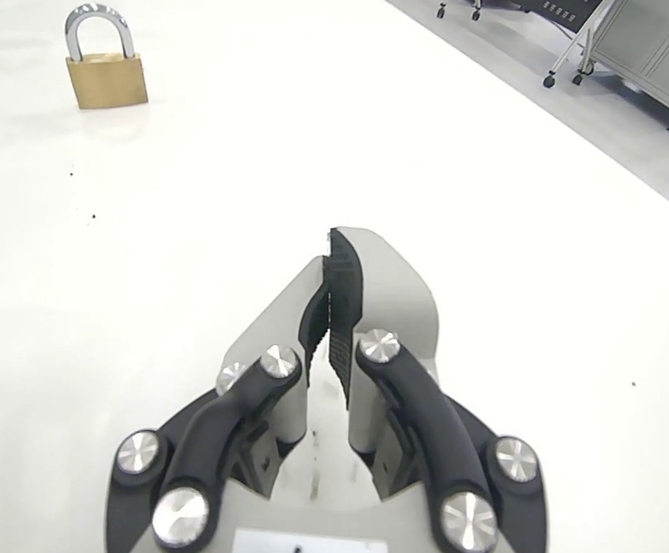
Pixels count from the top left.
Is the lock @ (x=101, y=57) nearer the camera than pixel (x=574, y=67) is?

Yes

